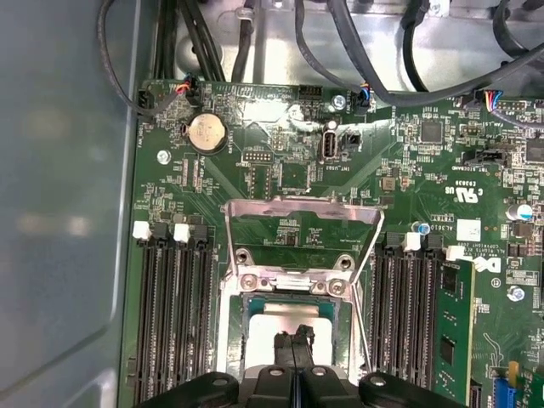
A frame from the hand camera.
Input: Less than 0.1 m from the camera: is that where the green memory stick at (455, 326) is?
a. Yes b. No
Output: b
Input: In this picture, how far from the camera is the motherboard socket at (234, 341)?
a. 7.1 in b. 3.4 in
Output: a
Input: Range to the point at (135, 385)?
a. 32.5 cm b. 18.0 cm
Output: b
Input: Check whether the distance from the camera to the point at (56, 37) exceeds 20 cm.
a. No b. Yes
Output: a
